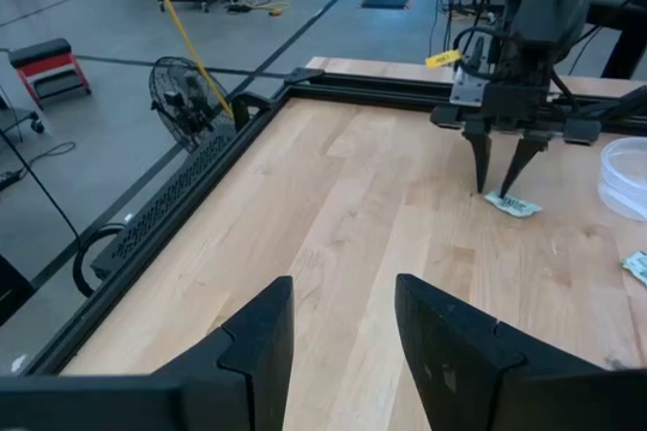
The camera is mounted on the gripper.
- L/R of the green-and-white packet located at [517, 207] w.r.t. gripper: Right.
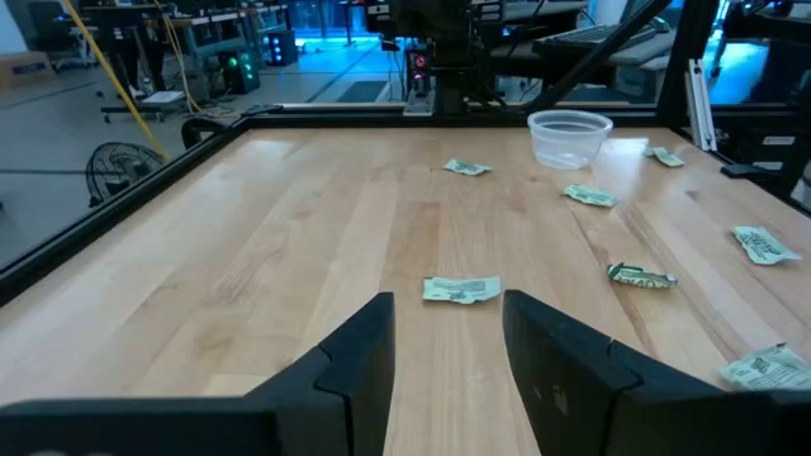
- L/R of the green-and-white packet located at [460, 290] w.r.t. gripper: Right.
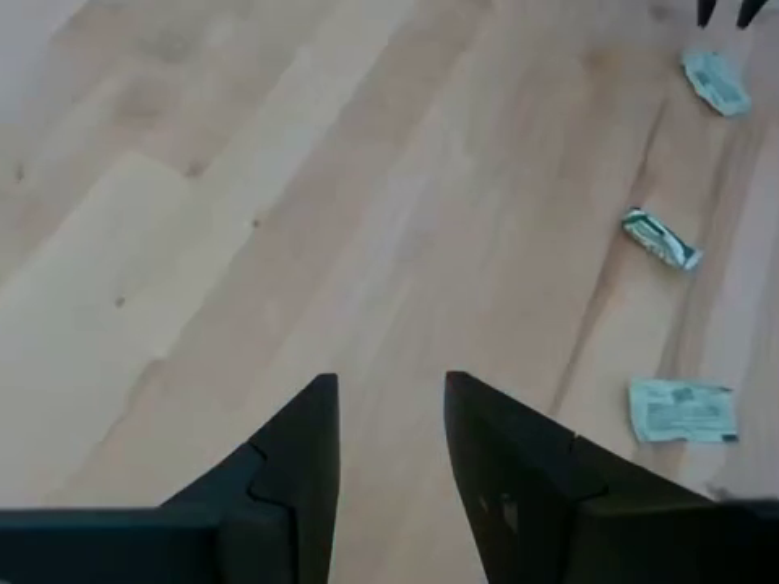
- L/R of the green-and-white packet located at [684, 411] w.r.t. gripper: Right.
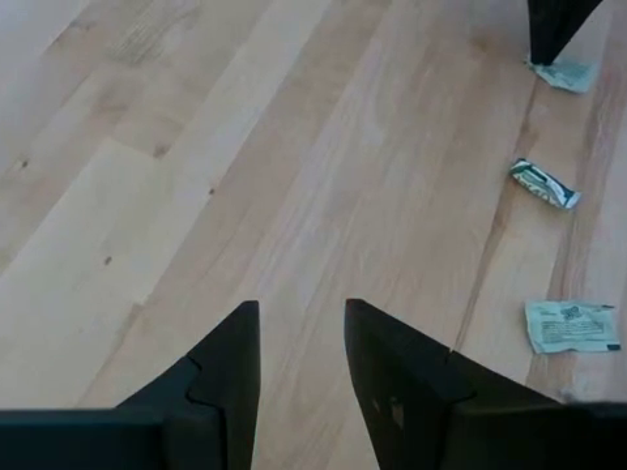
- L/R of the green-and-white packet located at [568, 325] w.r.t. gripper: Right.
